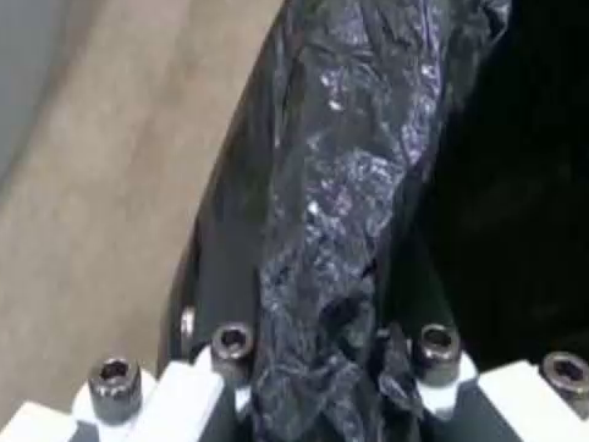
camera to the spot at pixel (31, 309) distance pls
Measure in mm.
About 569 mm.

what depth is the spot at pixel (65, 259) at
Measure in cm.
59.9 cm or so.

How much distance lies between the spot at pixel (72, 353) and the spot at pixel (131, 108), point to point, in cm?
About 24.6 cm apart.

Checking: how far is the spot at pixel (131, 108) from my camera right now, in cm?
I'd say 70.2 cm.

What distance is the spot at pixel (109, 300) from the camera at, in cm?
Maybe 58.1 cm.

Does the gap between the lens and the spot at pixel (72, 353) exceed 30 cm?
yes

